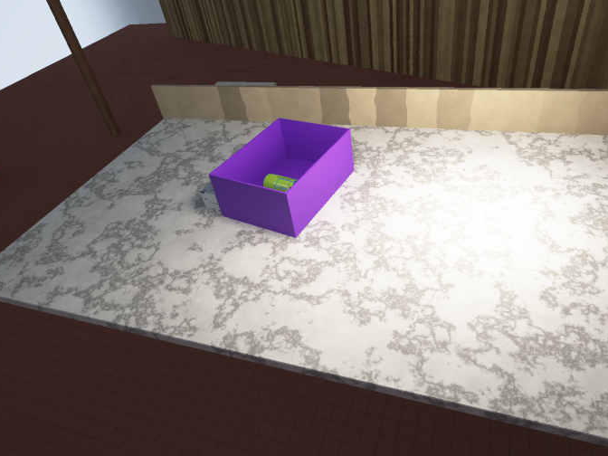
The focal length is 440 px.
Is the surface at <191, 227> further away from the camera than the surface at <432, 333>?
Yes
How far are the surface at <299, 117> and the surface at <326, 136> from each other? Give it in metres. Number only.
0.42
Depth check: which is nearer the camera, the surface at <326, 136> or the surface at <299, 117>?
surface at <326, 136>
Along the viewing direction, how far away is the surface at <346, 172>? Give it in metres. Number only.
1.55
